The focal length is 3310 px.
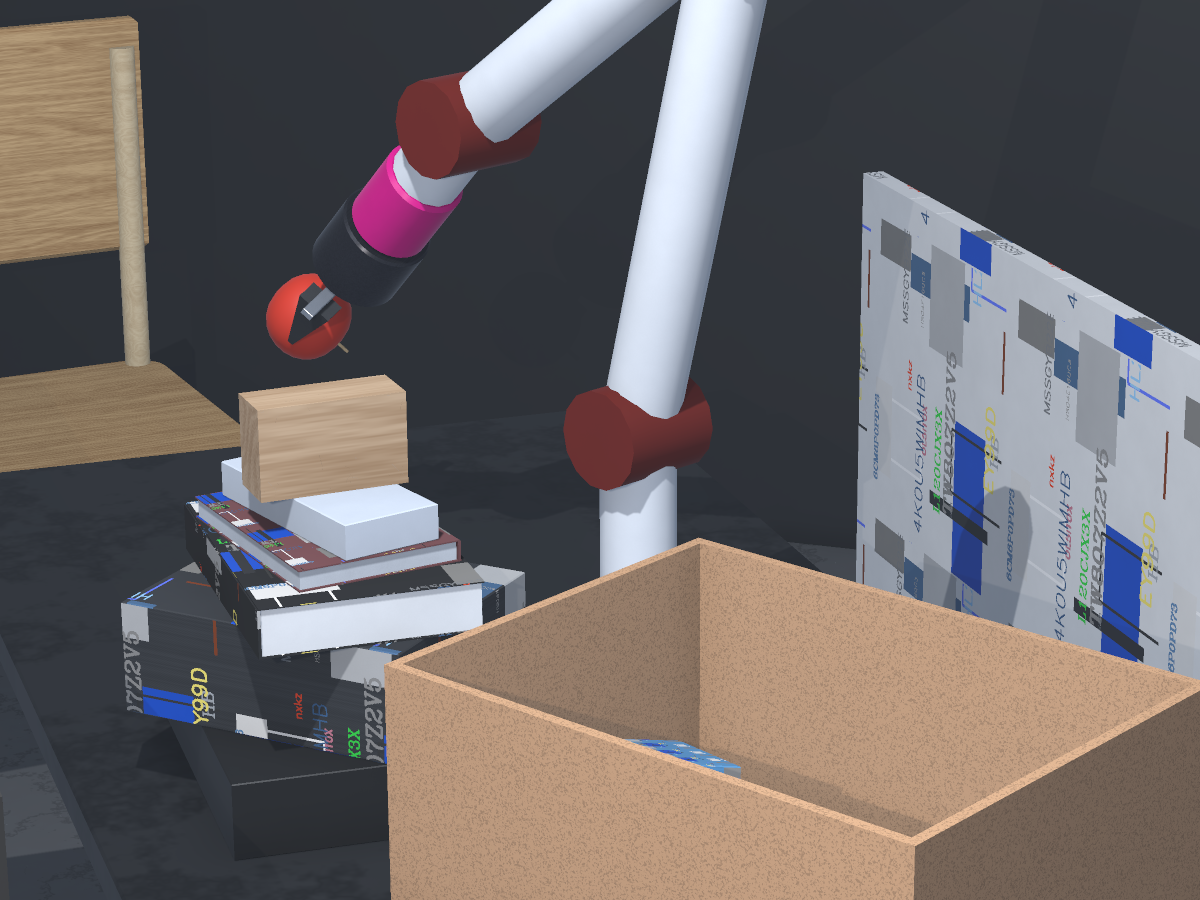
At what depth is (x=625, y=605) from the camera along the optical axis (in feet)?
7.13

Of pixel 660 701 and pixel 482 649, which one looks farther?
pixel 660 701

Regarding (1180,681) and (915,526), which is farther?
(915,526)

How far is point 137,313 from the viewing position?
12.104ft

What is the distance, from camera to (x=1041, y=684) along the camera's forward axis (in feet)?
6.75

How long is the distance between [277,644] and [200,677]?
0.353ft

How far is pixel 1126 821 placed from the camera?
1936mm

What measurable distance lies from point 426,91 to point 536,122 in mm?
87

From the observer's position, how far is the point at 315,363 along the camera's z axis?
4.65 m

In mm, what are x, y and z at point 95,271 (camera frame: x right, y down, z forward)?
(-721, -255, 4727)

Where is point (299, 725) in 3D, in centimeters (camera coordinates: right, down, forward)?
(-19.9, 18.2, 218.7)

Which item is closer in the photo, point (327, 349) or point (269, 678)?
point (269, 678)

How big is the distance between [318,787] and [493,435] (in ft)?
2.89

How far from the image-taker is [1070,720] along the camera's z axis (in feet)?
6.72

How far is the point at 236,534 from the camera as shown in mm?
2228

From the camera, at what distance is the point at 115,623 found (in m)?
2.56

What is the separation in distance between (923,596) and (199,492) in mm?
692
